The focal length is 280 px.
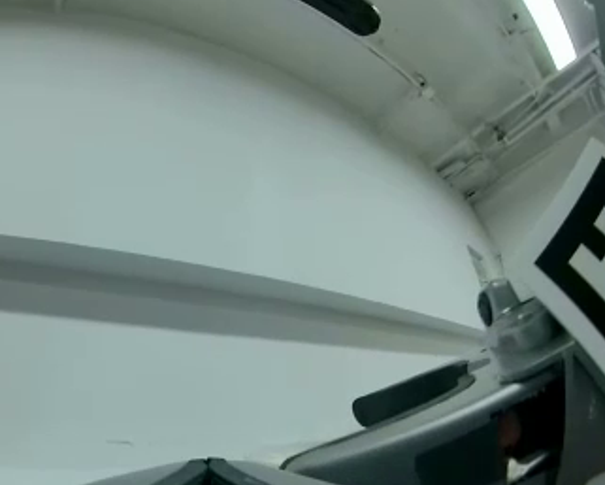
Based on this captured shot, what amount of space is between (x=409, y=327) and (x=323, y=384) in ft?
2.374

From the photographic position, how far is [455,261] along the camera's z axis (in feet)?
6.577

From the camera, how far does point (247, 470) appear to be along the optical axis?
7.7 centimetres

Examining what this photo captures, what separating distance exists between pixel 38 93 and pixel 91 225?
613mm

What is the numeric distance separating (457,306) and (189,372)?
1.605 metres

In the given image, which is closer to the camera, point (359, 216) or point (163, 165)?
point (163, 165)

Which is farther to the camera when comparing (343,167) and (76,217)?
(343,167)

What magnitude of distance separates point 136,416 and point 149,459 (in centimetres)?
12.3

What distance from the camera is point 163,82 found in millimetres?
1082

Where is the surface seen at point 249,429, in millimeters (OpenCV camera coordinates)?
(-126, 547, 716)

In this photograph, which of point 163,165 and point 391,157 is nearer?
point 163,165

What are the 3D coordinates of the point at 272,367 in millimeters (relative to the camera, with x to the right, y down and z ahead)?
(-83, 402, 876)

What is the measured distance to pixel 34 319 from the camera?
0.487 m

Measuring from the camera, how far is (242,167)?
1.060 meters

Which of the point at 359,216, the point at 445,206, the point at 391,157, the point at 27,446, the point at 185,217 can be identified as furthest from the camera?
the point at 445,206

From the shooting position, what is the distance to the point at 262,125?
1.304 metres

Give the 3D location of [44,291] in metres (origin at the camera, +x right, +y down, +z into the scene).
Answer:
(-0.666, 0.091, 0.538)

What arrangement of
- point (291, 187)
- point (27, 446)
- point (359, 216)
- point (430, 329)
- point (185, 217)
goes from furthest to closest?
1. point (430, 329)
2. point (359, 216)
3. point (291, 187)
4. point (185, 217)
5. point (27, 446)

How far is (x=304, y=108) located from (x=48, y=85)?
1268 millimetres

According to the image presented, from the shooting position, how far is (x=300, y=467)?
0.282 ft

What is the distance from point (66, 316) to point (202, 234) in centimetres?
44.7

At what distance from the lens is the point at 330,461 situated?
0.286 ft

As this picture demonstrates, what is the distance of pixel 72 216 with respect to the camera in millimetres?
570
